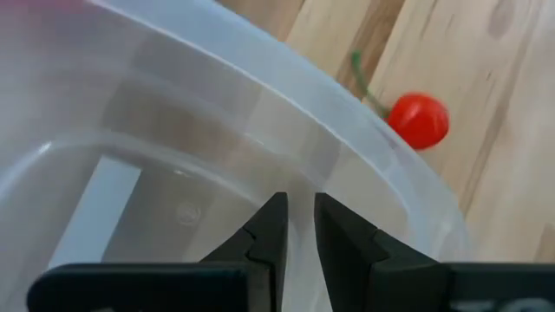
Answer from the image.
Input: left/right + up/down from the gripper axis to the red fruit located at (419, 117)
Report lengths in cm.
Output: 5.6 cm right and 2.9 cm up
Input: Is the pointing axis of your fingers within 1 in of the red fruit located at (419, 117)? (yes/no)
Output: no
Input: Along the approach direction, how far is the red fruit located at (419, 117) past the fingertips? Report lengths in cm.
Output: 3.6 cm
